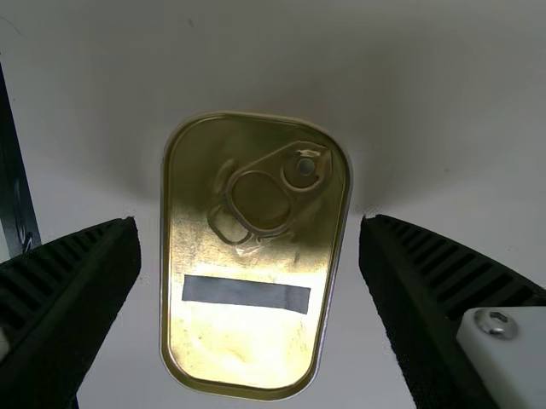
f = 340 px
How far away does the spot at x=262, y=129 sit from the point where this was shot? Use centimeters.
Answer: I'd estimate 9.7cm.
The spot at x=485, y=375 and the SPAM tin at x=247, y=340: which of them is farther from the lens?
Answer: the SPAM tin at x=247, y=340
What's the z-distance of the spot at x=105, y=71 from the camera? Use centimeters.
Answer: That's 13.9cm.
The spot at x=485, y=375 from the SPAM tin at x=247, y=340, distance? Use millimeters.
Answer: My estimate is 80mm.
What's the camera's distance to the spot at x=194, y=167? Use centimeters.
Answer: The depth is 10.2cm.
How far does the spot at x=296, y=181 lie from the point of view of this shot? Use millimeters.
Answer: Approximately 101mm.
